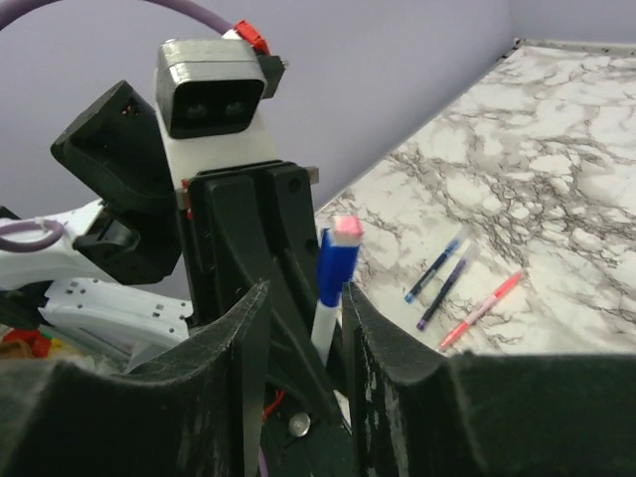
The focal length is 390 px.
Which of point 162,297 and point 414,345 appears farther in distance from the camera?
point 162,297

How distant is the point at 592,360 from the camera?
0.033 meters

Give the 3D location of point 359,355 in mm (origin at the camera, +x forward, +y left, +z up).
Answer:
(100, -10, -29)

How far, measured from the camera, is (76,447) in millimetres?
42

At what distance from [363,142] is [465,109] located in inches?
7.98

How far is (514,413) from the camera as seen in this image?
30mm

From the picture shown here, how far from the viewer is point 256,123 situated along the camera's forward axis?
20.3cm

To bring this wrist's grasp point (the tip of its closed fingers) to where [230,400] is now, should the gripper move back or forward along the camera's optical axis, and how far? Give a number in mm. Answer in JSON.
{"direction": "back", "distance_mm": 56}

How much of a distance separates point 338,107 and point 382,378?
2.333ft

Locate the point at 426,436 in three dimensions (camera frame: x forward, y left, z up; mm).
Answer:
(48, -13, -24)

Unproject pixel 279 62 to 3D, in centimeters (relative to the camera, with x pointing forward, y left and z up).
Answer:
(18.7, 2.0, 8.6)

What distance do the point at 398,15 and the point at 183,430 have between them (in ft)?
2.566

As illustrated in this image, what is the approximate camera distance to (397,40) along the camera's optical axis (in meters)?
0.713

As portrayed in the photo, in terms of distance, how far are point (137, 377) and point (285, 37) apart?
65.8cm

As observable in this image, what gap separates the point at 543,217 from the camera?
519 mm

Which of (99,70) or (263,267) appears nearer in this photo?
(263,267)

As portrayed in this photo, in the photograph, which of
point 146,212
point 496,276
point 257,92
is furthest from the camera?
point 496,276

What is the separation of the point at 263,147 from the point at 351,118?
0.577 meters

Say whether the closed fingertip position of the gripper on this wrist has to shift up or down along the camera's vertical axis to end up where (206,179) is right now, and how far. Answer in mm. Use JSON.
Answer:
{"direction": "up", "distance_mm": 48}

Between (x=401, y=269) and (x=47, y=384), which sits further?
(x=401, y=269)

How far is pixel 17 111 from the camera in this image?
0.503 metres

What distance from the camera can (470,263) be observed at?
1.723 ft

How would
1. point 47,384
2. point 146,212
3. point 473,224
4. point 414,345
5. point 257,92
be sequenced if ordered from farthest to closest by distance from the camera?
point 473,224 > point 146,212 > point 257,92 > point 414,345 > point 47,384

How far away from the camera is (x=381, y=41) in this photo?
0.700m

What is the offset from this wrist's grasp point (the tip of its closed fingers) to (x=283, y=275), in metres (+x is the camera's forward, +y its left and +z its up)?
(0.047, 0.013, 0.002)

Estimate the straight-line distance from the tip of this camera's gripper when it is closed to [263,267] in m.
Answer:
0.041

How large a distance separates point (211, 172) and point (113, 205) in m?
0.098
